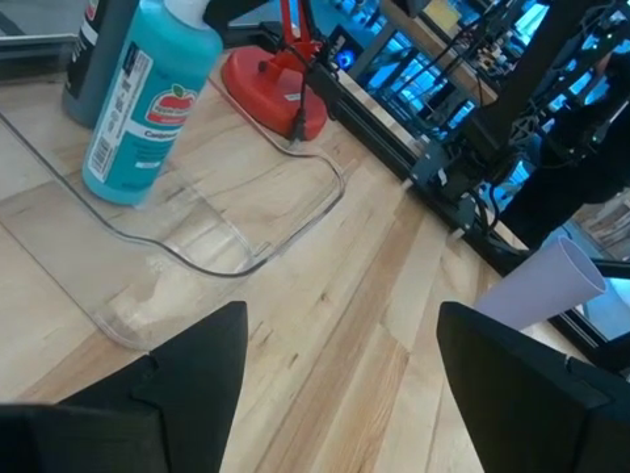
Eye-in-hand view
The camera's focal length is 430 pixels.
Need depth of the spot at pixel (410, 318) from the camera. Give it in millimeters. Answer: 449 mm from the camera.
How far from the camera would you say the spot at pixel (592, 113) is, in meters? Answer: Its depth is about 1.785 m.
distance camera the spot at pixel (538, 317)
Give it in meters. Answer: Around 0.496 m.
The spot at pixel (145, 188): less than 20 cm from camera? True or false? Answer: false
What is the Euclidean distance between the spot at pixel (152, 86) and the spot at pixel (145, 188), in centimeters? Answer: That's roughly 9.1 cm.
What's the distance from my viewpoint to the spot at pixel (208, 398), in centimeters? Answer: 7.4 cm from the camera.
